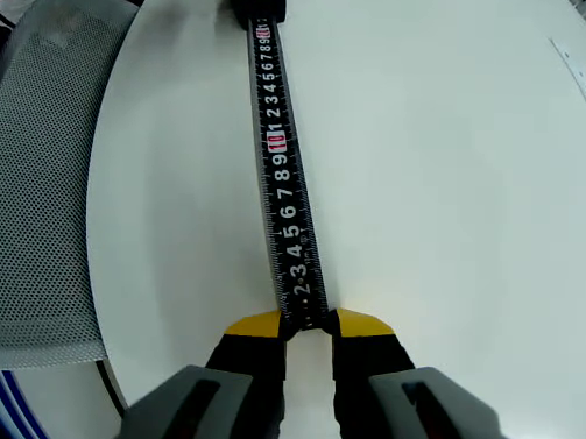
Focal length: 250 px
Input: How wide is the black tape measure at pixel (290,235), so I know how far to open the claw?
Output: Approximately 2.2 centimeters.
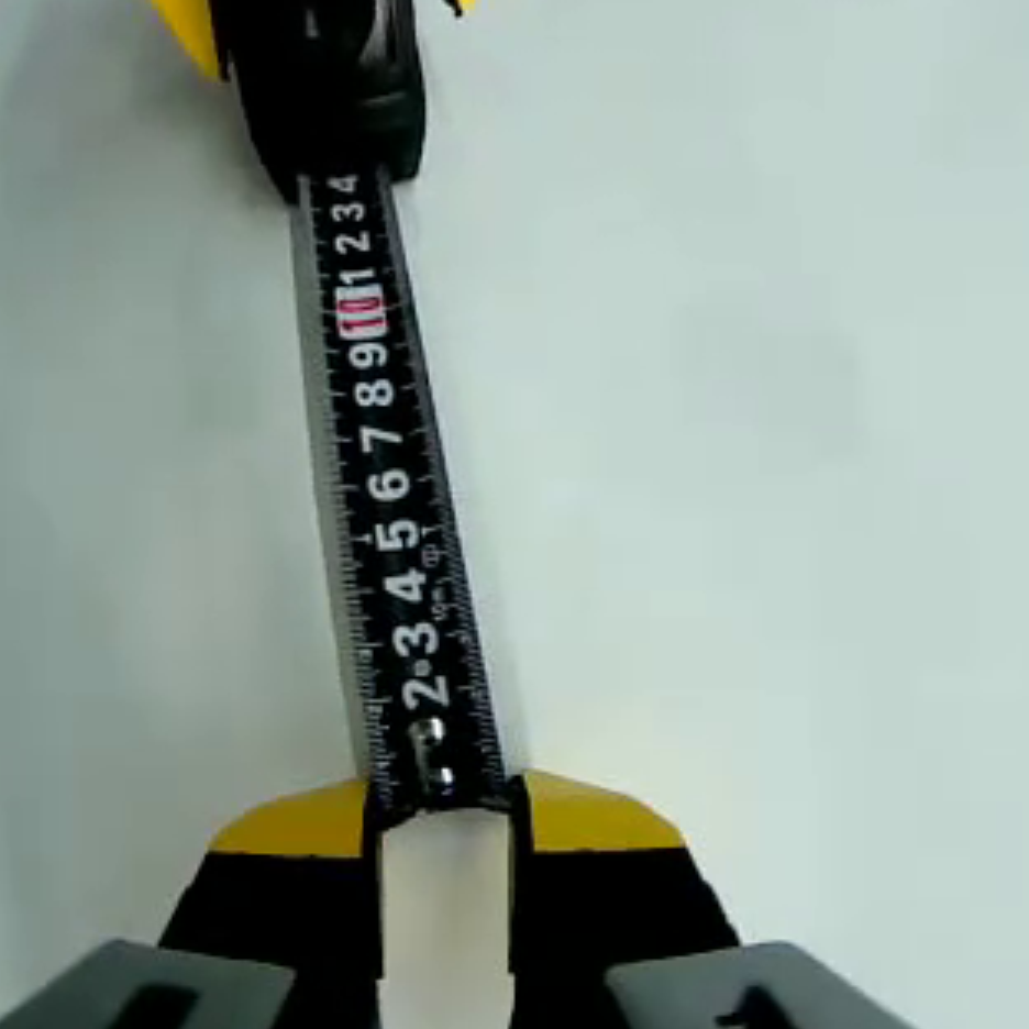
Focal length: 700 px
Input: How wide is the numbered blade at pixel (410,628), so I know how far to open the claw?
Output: Approximately 2.3 centimeters.
